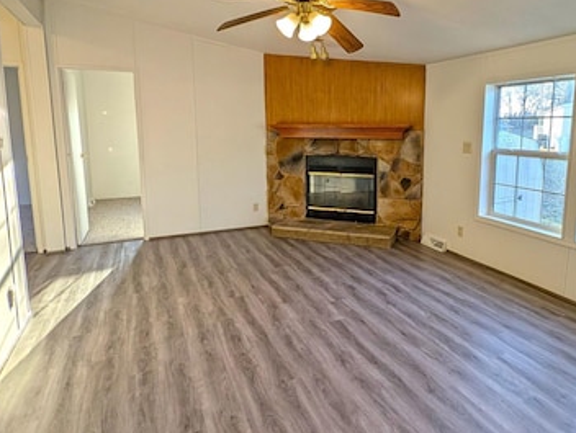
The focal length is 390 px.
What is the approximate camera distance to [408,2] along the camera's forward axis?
8.60 ft

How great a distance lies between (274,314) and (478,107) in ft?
9.32

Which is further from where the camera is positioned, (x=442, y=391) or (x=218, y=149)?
(x=218, y=149)

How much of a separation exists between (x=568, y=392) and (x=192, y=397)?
6.76 feet

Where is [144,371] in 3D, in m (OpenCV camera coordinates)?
(-0.80, 0.89, 2.53)

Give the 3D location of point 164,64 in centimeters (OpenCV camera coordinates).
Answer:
(-140, -185, 468)

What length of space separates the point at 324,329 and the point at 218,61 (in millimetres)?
3587

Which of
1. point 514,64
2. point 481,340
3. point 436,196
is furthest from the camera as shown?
point 436,196

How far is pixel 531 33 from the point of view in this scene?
278 cm

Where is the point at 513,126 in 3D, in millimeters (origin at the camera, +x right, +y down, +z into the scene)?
(2253, -904, 3458)

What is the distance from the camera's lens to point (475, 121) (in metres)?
3.72

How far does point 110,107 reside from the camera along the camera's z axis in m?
7.37

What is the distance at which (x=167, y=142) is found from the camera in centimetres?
490

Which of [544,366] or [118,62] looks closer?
[544,366]

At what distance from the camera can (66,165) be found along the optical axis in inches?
182

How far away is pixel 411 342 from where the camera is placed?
2.61 meters

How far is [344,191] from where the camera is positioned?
16.7 feet

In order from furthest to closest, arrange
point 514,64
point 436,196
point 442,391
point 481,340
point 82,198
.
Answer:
point 82,198
point 436,196
point 514,64
point 481,340
point 442,391

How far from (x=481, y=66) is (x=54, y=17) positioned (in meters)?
4.50

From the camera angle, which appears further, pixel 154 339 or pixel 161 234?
pixel 161 234

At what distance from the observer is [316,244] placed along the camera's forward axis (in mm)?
4744

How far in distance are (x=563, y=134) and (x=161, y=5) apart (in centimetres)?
396

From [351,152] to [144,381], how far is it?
3.39 m
